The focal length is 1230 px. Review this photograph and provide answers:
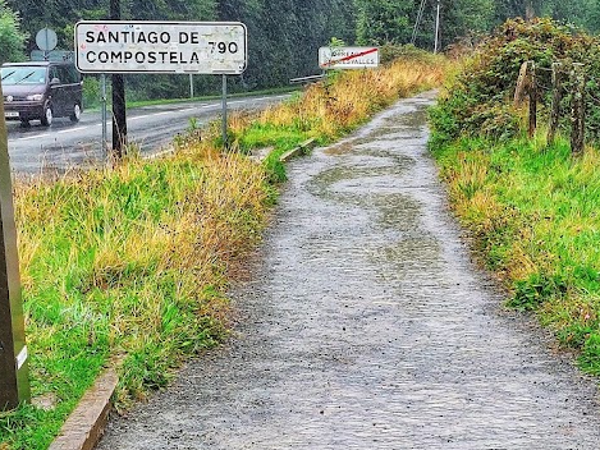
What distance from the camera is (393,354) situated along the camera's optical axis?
7952 mm

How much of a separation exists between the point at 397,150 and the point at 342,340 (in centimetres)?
1462

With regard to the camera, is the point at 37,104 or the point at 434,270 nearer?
the point at 434,270

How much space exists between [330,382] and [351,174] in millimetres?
11727

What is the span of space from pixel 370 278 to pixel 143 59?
7047mm

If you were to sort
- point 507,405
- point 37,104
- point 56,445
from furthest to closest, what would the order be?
point 37,104, point 507,405, point 56,445

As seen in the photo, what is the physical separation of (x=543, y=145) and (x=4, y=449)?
13170mm

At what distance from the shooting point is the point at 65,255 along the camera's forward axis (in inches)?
379

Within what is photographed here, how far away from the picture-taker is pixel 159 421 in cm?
651

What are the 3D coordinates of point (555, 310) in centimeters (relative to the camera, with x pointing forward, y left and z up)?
(882, -185, -62)

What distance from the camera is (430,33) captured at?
64513 mm

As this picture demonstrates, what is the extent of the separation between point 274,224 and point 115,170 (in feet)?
6.37

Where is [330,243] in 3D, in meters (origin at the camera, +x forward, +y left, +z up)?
(12.52, -0.31, -0.19)

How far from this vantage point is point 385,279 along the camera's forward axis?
1061 cm

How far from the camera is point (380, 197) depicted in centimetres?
1621

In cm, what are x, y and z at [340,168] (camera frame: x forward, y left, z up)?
(1980, -66, 91)

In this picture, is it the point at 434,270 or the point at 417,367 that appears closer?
the point at 417,367

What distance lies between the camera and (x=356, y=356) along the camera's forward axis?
794 centimetres

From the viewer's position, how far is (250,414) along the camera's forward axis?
261 inches

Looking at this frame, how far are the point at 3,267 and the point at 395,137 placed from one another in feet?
66.0

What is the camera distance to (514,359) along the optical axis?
7.79 m

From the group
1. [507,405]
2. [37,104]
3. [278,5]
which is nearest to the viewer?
[507,405]

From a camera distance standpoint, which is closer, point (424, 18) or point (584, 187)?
point (584, 187)
